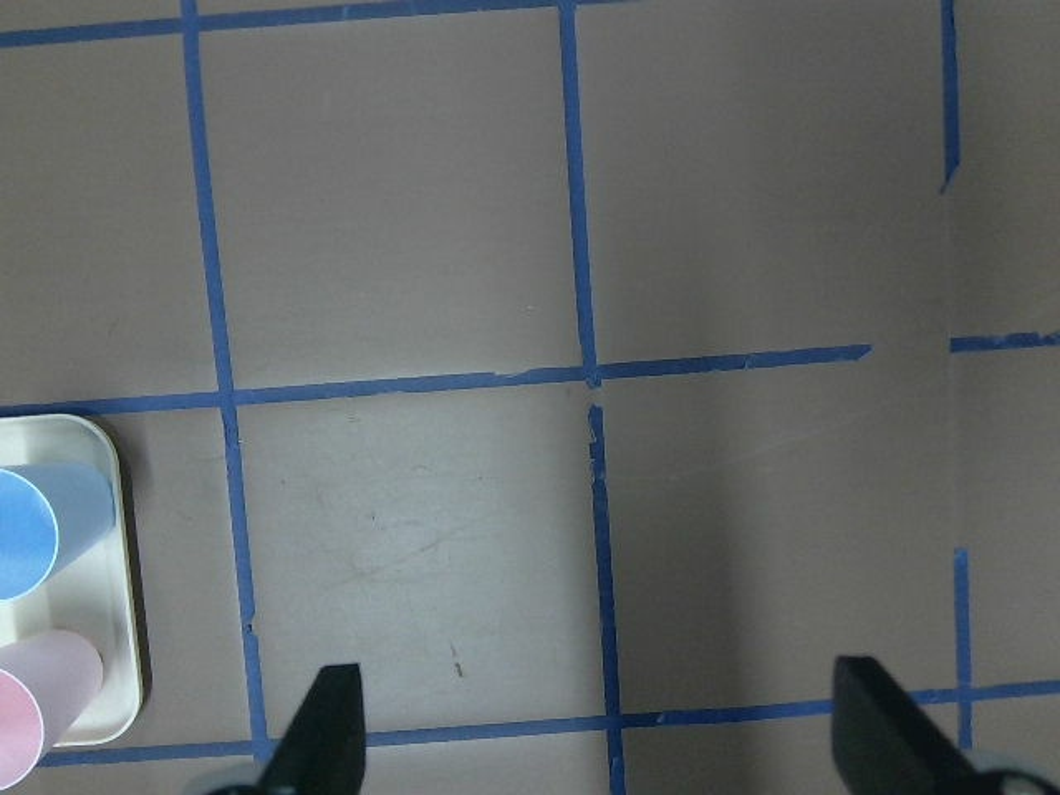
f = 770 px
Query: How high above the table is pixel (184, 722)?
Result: approx. 0.0 cm
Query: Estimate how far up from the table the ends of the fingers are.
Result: approx. 35.0 cm
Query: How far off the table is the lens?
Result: approx. 50.5 cm
